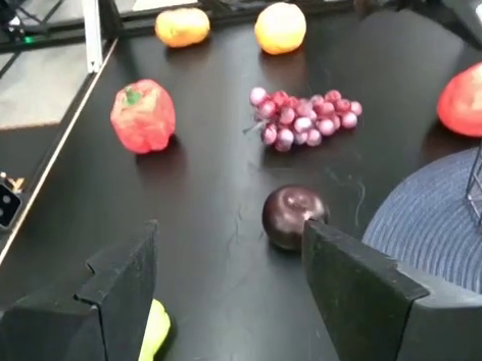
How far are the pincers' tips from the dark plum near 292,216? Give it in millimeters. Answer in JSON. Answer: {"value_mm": 183}
